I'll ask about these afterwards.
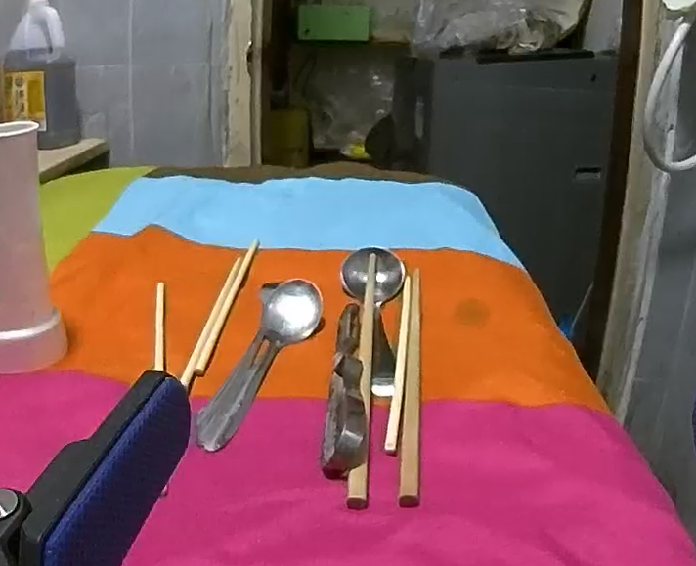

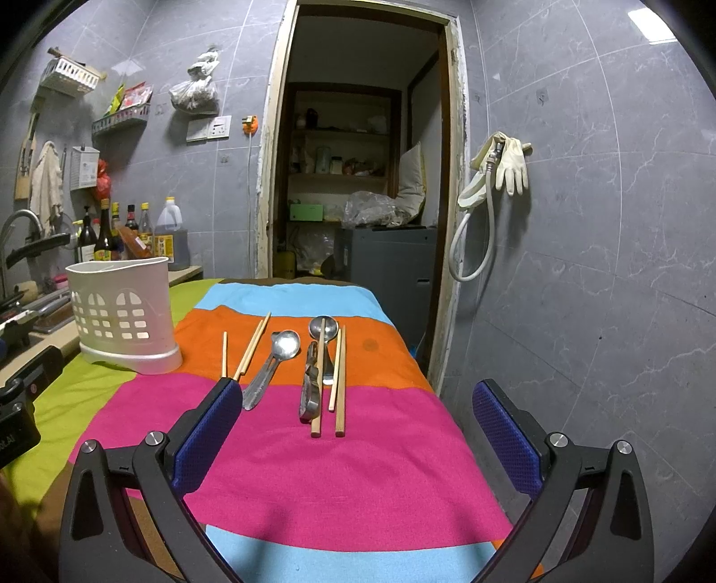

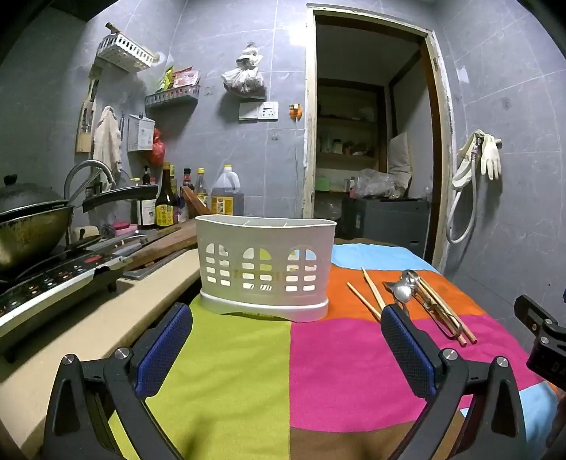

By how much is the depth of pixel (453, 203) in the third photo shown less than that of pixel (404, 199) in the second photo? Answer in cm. 96.6cm
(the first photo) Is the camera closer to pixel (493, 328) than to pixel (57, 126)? Yes
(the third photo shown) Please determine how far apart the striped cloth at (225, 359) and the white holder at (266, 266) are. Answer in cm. 11.9cm
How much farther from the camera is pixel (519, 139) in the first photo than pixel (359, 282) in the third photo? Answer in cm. 90.1cm
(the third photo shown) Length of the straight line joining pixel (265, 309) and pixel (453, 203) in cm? 95.7cm
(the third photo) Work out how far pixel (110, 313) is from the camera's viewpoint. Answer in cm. 23.0cm
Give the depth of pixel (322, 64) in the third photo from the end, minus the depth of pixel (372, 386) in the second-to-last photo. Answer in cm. 175.6cm
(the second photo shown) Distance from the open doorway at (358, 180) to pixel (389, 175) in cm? 25.9cm
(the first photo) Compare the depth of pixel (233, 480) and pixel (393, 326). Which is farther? Pixel (393, 326)
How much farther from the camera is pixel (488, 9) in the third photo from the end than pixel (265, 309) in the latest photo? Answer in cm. 101.1cm
